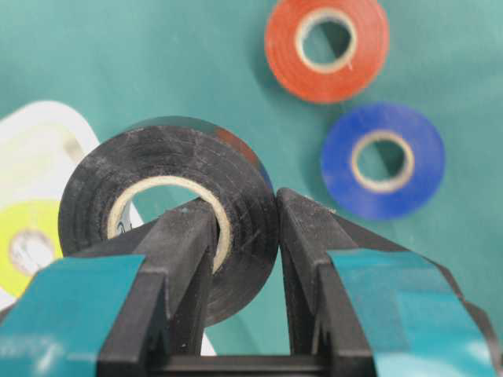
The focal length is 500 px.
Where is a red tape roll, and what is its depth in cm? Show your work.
Position in the image: (331, 82)
Edge pixels: (266, 51), (387, 51)
Apparent size = 387 - 266 = 121 px
Physical size ≈ 7.4 cm
Depth = focal length · physical size / apparent size = 500 · 7.4 / 121 = 30.6 cm
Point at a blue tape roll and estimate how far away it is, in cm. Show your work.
Position in the image: (371, 199)
Edge pixels: (321, 161), (444, 161)
Apparent size = 444 - 321 = 123 px
Physical size ≈ 7.5 cm
Depth = focal length · physical size / apparent size = 500 · 7.5 / 123 = 30.5 cm
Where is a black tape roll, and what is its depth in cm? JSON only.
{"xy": [191, 151], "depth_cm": 13.6}
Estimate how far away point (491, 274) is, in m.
0.330
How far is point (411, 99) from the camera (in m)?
0.322
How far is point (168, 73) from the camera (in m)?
0.346
